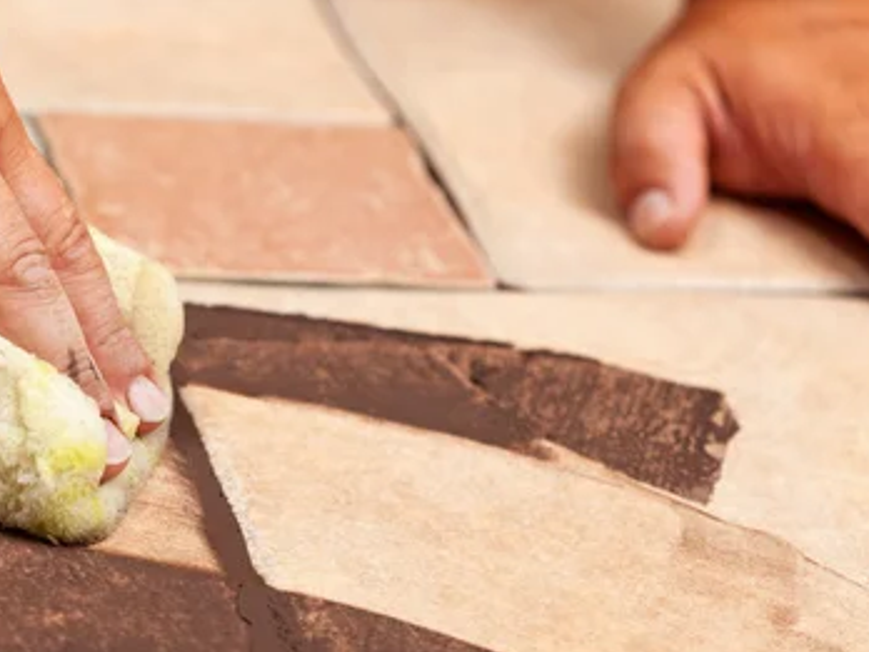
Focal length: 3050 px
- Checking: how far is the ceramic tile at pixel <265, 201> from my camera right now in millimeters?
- About 855 millimetres.
